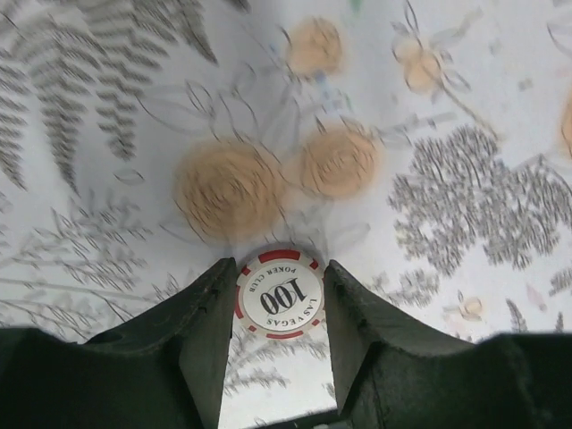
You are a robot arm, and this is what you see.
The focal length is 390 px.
Say how far pixel (340, 360) is from pixel (357, 189). Give it in mm. Return JSON.
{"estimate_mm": 67}
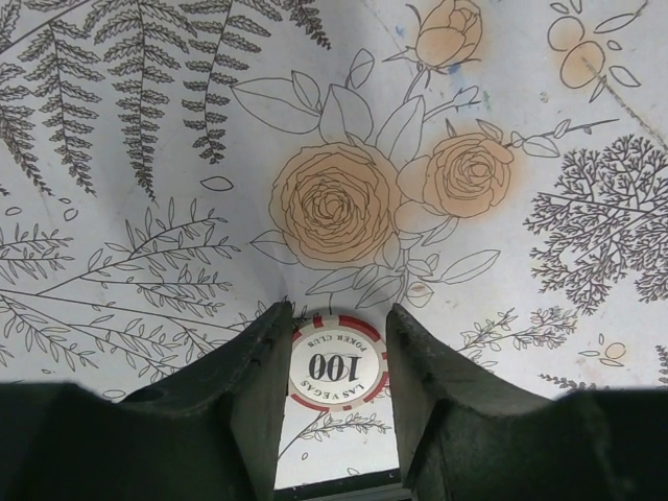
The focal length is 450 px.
Say how far pixel (313, 392) is from pixel (68, 356). Give it in mm. Return JSON.
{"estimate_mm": 87}
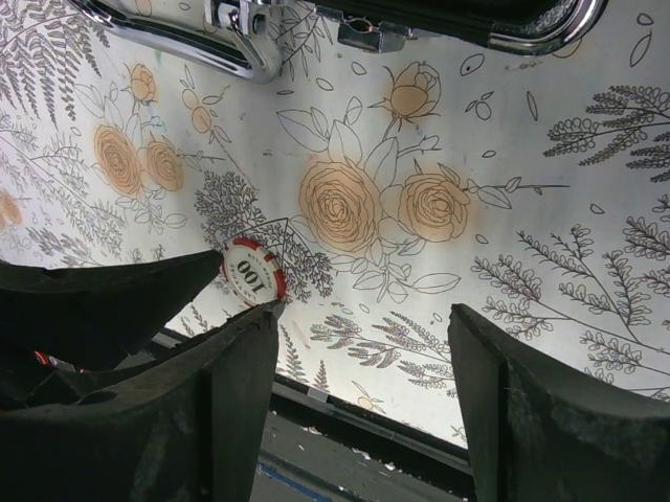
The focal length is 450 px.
Say how far pixel (105, 302) is from pixel (180, 25). Give it in mm. Return JSON.
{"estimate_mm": 117}
